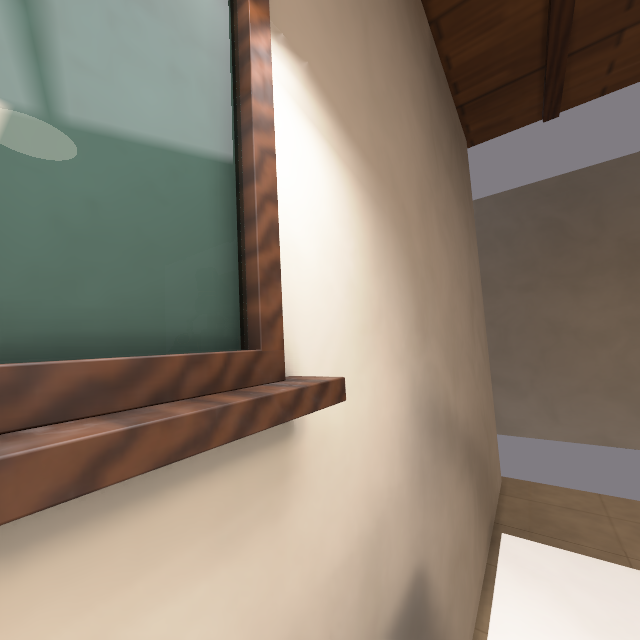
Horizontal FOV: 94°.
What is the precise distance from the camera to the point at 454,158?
1.905 meters

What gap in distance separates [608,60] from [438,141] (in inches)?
58.29

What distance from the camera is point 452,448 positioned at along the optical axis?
1147 mm

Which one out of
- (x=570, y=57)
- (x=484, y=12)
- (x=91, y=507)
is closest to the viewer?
(x=91, y=507)

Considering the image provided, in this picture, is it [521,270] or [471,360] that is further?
[521,270]

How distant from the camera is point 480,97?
6.934 feet

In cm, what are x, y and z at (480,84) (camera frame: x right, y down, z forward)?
(109.2, -160.2, 200.5)

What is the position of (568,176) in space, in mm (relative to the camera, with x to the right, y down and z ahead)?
(2666, -1539, 3161)

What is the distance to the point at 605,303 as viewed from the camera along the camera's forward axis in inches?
116.32

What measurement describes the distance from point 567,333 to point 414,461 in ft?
10.882

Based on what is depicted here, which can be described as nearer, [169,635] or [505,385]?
[169,635]

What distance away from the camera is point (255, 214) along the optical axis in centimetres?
34.9

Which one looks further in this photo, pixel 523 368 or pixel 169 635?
pixel 523 368

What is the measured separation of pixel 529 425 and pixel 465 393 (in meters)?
2.545

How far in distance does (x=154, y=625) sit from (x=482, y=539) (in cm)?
174.9

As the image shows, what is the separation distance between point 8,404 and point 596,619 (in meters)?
0.717

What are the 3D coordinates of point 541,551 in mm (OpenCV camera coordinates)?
(410, 428, 545)

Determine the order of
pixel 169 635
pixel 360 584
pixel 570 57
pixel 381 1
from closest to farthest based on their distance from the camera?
pixel 169 635
pixel 360 584
pixel 381 1
pixel 570 57

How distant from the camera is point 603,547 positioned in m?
1.557

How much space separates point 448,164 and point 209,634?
203.5 cm

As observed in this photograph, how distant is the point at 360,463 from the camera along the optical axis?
56.1cm

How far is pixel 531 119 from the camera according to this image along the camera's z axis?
92.80 inches

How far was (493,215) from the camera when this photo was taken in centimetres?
355.4
